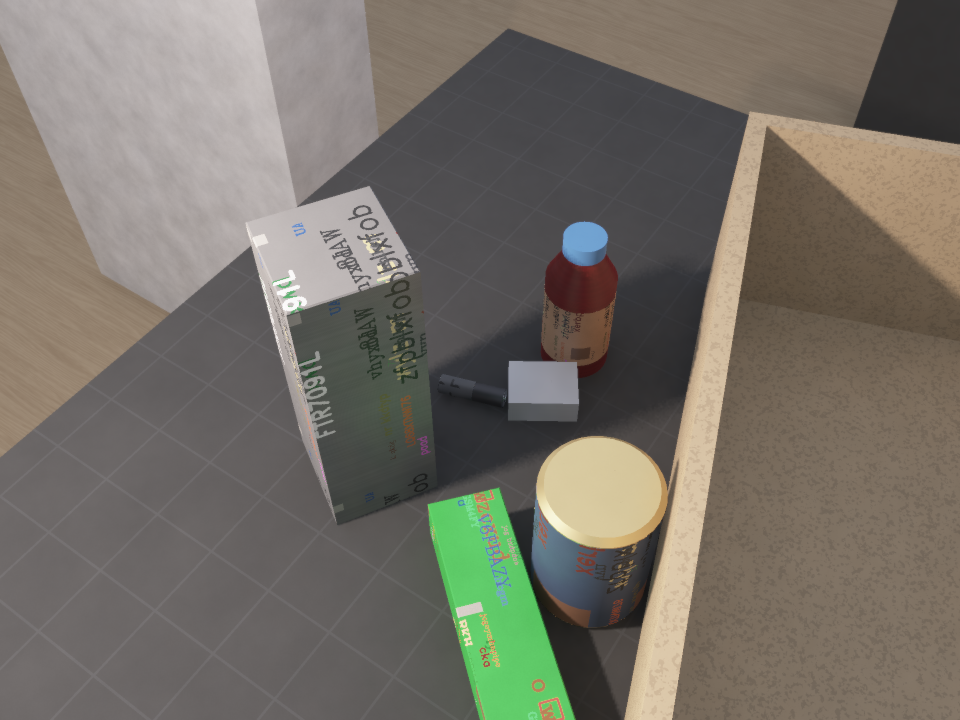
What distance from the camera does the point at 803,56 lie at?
255.9cm

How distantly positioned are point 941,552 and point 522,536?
10.81 inches

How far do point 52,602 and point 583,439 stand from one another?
356mm

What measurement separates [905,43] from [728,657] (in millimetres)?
1964

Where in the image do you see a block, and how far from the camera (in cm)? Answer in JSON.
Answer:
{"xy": [543, 391], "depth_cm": 69.8}

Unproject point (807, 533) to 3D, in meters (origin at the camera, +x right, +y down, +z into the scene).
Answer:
(0.218, 0.116, 0.643)

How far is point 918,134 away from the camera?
2.273 metres

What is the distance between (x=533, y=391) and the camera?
698 mm

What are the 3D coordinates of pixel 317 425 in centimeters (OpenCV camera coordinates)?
(-9.5, 3.8, 56.5)

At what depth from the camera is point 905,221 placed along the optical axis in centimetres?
68.0

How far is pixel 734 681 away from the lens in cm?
57.9

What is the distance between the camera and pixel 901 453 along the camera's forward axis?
683mm

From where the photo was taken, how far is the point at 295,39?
4.167 ft

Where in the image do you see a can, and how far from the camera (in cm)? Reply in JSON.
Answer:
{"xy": [595, 529], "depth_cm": 52.5}

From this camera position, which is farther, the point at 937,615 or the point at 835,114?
the point at 835,114

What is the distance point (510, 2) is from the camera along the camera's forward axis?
2.743 metres

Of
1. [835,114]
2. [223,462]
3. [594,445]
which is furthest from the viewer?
[835,114]

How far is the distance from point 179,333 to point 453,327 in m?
0.217
